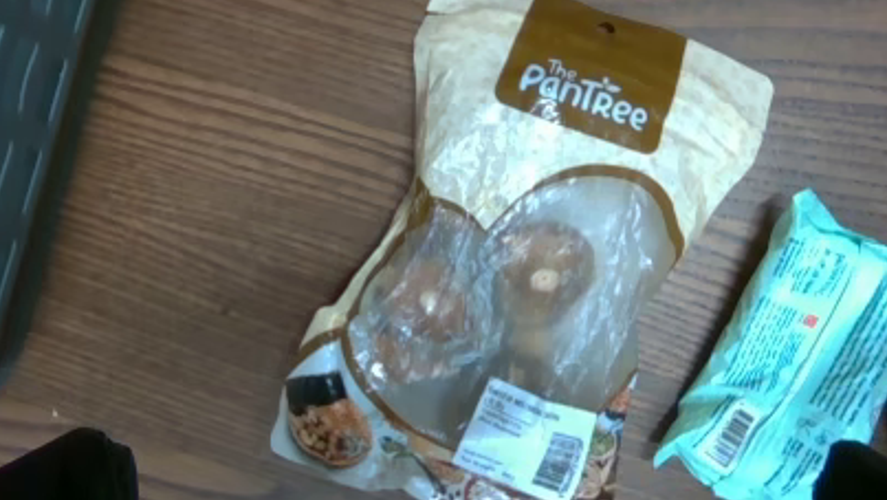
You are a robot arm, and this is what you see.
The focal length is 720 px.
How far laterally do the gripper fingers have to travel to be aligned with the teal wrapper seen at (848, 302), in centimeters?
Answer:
15.2 cm right
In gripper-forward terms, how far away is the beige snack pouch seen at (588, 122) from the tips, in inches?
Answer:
Approximately 7.9 in
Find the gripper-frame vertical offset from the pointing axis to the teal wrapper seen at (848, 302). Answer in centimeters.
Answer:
8.2 cm down
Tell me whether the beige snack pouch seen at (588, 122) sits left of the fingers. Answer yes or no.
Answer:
No
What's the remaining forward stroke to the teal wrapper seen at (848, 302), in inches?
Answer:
Approximately 6.7 in
